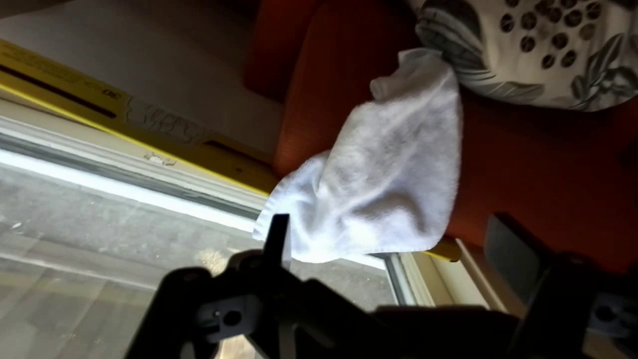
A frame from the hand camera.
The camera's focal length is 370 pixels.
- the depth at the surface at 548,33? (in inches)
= 17.1
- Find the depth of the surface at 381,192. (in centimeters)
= 40.6
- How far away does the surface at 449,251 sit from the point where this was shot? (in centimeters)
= 47.8
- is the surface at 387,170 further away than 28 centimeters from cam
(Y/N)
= Y
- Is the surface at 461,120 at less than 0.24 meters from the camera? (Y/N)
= N
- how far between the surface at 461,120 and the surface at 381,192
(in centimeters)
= 13.0
